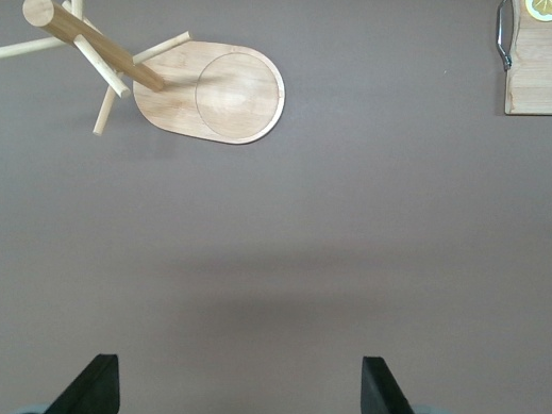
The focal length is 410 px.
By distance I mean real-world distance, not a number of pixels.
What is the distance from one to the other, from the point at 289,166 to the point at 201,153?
13.0cm

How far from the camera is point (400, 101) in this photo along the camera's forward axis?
1.924 feet

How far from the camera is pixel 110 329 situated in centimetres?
63.2

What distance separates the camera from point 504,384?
62.6 cm

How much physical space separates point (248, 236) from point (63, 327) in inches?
12.83

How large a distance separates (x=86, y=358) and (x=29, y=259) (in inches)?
7.02

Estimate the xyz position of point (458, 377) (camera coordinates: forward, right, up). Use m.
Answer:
(0.626, 0.278, -0.259)

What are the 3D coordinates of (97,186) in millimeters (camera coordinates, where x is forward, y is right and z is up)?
(610, -267, 30)

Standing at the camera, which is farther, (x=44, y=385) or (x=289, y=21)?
(x=44, y=385)

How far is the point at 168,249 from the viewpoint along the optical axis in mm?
617

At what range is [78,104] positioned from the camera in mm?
598

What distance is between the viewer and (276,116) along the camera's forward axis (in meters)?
0.584

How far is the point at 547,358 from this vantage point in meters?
0.620

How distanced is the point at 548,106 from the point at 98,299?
2.321 feet

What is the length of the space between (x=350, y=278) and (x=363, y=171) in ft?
0.519

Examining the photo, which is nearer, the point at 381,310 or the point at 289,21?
the point at 289,21

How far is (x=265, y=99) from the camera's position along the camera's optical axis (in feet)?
1.912

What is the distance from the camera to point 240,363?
2.075 feet

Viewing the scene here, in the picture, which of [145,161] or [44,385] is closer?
[145,161]

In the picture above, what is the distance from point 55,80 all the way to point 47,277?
29.7 cm

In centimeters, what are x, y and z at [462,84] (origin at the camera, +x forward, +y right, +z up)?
(58.2, 26.2, 17.2)
